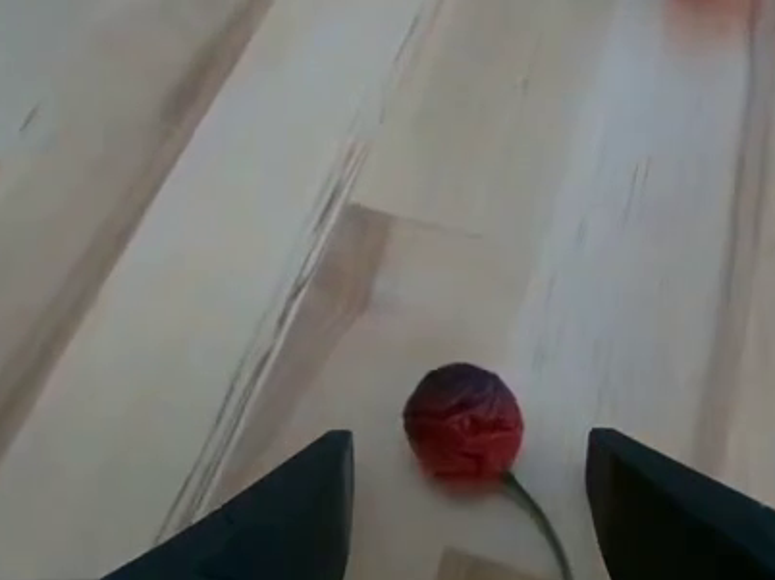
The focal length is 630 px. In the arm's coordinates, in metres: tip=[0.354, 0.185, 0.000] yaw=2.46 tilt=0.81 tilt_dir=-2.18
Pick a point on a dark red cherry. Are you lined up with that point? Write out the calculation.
Dark red cherry: at (463, 419)
Spot straight below the gripper: (477, 454)
Offset right in the image ≈ -0.002 m
Offset up in the image ≈ 0.005 m
Image right, in the arm's axes = (cos(yaw), sin(yaw)) = (cos(2.46), sin(2.46)) = (-0.777, 0.630)
Image up, in the arm's axes = (-sin(yaw), cos(yaw)) = (-0.630, -0.777)
Move = offset right · image right + offset up · image up = -0.002 · (-0.777, 0.630) + 0.005 · (-0.630, -0.777) = (-0.002, -0.005) m
New position = tip + move = (0.354, 0.185) + (-0.002, -0.005) = (0.352, 0.180) m
Distance to move = √((-0.002)² + (-0.005)²) = 0.005 m
Lined up (within 0.02 m)? 0.005 < 0.02, so yes
